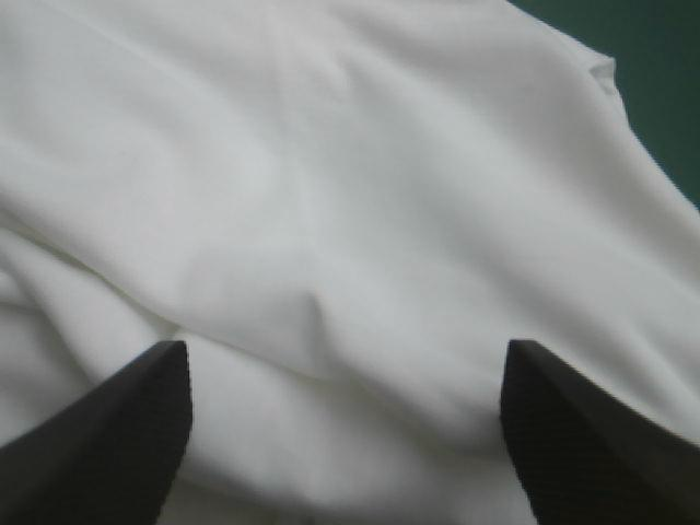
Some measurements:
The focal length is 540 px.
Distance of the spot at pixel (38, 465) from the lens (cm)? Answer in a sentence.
The spot at pixel (38, 465) is at a depth of 7.1 centimetres.

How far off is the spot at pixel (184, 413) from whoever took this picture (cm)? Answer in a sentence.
The spot at pixel (184, 413) is at a depth of 11.4 centimetres.

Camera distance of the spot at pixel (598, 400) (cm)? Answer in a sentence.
The distance between the lens and the spot at pixel (598, 400) is 9.0 centimetres.

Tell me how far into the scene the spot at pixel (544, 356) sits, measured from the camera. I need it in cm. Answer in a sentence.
Seen from the camera, the spot at pixel (544, 356) lies at a depth of 10.7 centimetres.

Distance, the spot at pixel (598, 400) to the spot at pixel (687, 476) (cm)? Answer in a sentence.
As the crow flies, the spot at pixel (598, 400) to the spot at pixel (687, 476) is 2.1 centimetres.

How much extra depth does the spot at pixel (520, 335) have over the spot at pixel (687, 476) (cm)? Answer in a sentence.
Depth-wise, the spot at pixel (520, 335) exceeds the spot at pixel (687, 476) by 9.0 centimetres.

